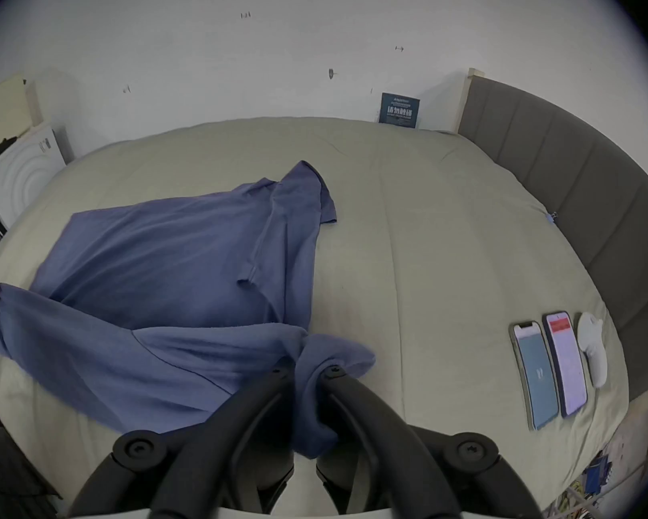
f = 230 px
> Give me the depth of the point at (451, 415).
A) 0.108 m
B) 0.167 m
B
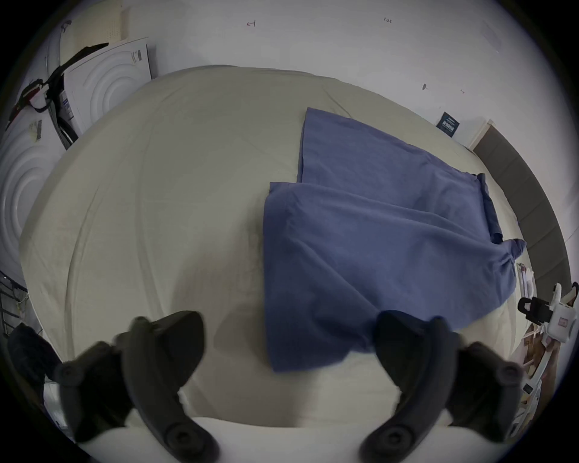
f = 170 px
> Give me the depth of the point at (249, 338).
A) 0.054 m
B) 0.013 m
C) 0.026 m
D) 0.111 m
D
